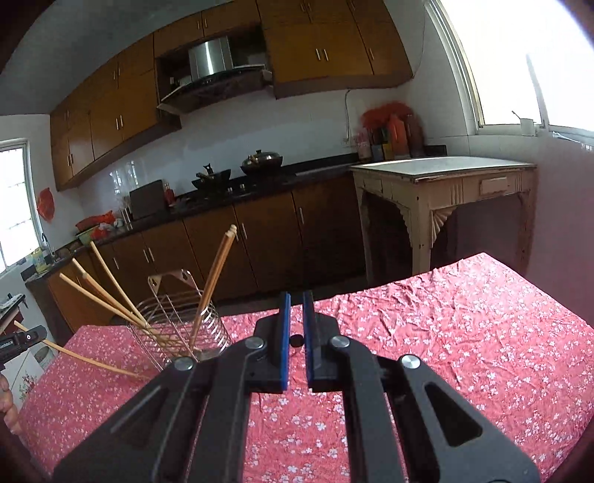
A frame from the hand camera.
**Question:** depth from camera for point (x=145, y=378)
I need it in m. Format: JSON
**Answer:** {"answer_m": 0.292}

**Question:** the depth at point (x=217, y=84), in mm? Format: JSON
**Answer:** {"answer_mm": 1275}

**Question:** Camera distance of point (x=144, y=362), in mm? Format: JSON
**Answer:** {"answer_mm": 334}

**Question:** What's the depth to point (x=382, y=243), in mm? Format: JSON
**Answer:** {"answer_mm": 1100}

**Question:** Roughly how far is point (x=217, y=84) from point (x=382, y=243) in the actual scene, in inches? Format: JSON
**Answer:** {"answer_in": 59.7}

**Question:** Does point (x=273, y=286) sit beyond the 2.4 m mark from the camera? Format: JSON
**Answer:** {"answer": false}

